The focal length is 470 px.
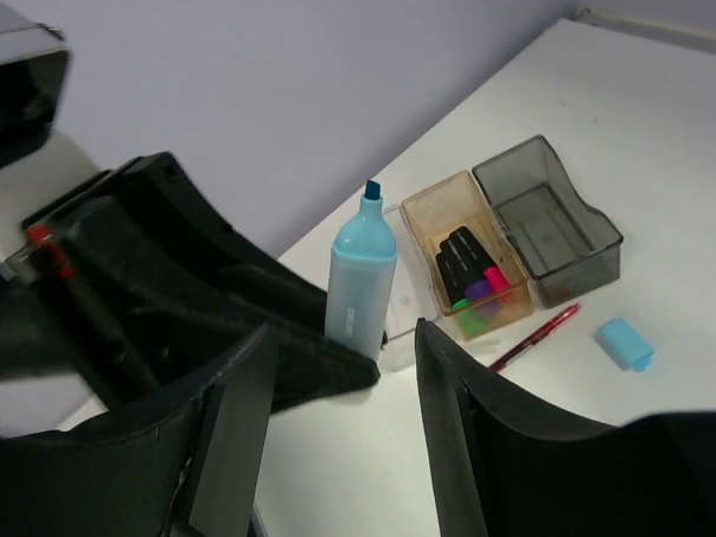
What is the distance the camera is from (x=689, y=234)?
0.42 meters

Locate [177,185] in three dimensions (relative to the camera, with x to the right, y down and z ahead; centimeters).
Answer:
(-7.0, -3.2, 18.2)

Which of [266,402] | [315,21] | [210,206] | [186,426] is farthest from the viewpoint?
[315,21]

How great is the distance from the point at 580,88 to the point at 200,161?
18.64 inches

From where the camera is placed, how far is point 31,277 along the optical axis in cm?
14.8

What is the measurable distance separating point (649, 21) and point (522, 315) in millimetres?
461

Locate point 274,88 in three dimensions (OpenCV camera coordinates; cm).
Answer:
(-9.8, -21.1, 55.0)

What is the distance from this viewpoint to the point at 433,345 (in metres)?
0.12

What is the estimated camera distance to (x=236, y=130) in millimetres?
556

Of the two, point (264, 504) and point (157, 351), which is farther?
point (264, 504)

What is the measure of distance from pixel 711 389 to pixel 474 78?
0.51 metres

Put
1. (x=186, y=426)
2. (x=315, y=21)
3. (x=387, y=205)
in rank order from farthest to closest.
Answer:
1. (x=387, y=205)
2. (x=315, y=21)
3. (x=186, y=426)

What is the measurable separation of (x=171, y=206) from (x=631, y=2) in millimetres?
693

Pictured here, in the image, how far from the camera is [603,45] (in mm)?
601

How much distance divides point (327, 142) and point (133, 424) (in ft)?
1.92

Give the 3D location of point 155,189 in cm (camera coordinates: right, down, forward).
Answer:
(-7.5, -2.9, 17.3)

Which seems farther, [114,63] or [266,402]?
[114,63]

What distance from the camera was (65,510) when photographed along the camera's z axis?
0.161 ft

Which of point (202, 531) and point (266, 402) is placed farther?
point (266, 402)

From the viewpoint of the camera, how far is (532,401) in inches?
3.29

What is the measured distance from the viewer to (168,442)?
0.218ft

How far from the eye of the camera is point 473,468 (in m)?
0.07

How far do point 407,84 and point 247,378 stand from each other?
0.60 metres
